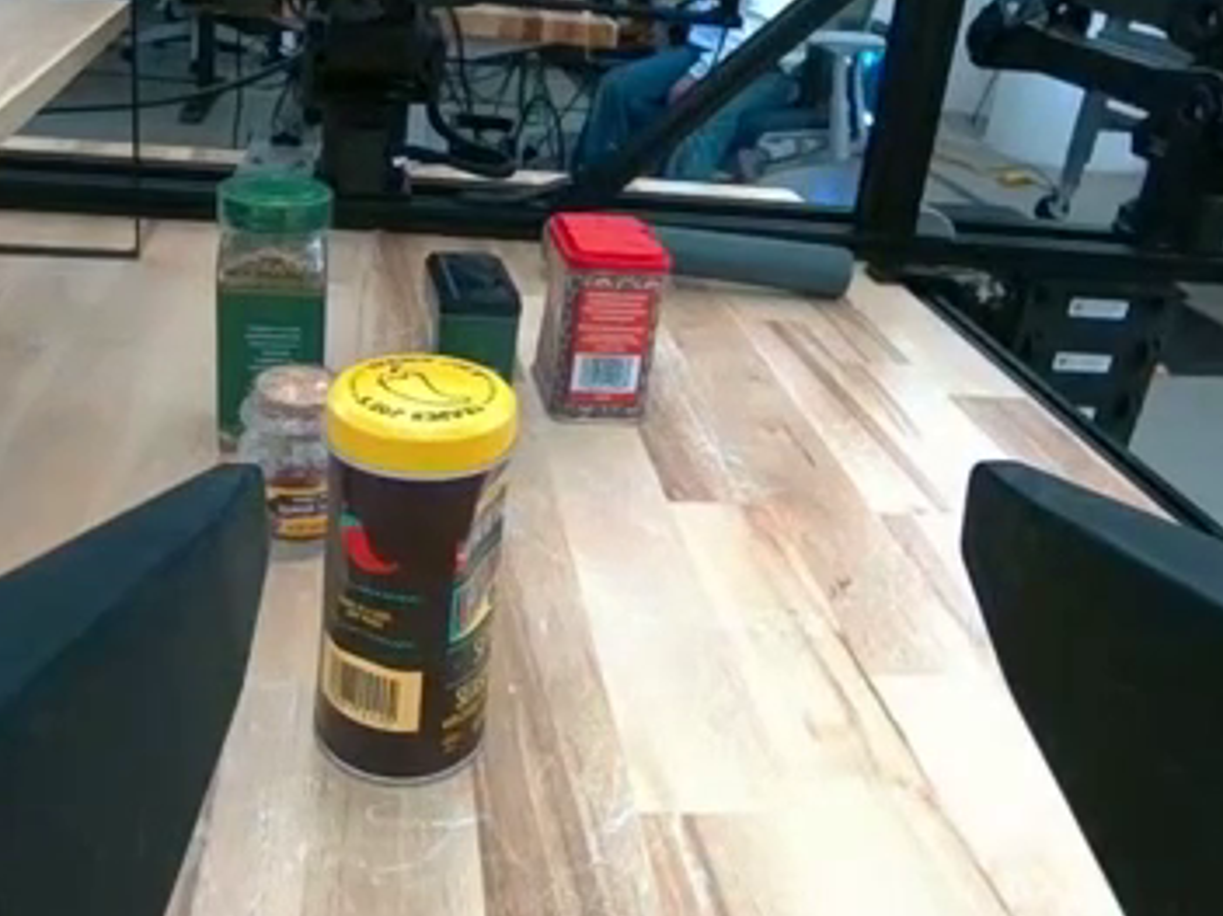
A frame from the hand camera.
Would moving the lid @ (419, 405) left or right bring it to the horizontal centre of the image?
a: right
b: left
a: right

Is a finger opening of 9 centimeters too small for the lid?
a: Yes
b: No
b: No

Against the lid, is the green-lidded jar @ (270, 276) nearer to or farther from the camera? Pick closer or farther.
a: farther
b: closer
a: farther

